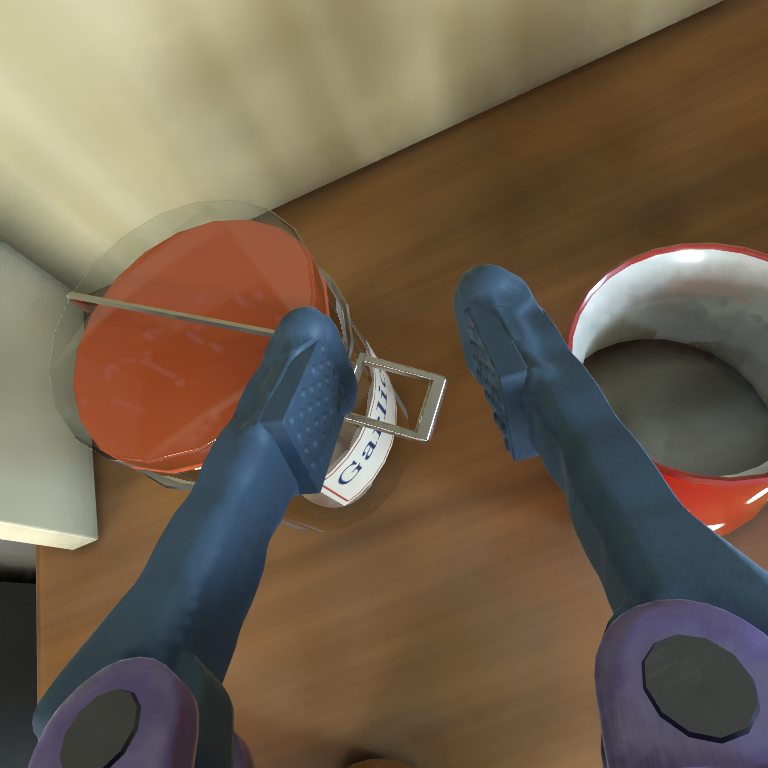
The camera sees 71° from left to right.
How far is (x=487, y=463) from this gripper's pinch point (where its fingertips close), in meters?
0.154

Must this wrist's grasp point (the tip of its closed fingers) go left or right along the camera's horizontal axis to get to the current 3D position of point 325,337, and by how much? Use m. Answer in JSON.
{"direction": "left", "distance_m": 0.019}

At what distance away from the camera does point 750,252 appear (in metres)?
0.187

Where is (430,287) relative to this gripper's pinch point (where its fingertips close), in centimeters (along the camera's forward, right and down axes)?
(18.8, 2.3, -4.7)

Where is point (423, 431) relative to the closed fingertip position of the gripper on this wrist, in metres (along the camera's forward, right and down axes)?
(0.037, 0.008, 0.026)

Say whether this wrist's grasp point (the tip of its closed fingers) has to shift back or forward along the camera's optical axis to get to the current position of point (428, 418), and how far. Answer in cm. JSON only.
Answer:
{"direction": "forward", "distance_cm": 3.8}

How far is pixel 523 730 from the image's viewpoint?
22.5 cm

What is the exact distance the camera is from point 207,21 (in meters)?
0.269

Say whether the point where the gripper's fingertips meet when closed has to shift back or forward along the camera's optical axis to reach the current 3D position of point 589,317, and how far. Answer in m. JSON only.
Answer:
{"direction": "forward", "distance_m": 0.066}

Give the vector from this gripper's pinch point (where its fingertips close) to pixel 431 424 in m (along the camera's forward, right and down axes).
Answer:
(0.038, 0.011, 0.024)

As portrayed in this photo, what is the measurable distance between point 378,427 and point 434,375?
0.026 metres

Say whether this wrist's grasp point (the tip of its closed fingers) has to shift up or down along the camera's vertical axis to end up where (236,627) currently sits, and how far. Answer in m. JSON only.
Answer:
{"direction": "down", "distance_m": 0.051}

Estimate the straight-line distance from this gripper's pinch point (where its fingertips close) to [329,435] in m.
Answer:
0.031

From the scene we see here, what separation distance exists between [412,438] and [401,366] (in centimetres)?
2.5

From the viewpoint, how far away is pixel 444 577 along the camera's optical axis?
0.842ft

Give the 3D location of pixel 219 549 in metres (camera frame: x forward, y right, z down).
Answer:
(0.086, -0.027, 0.027)

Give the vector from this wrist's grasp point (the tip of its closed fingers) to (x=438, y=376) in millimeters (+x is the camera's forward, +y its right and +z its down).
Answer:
(43, 13, 9)

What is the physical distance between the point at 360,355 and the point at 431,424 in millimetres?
34

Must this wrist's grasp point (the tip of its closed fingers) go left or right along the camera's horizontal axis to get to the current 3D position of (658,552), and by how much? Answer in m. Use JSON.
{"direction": "right", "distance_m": 0.028}

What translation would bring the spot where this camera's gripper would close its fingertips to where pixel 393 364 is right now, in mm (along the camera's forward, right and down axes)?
(46, -2, 5)
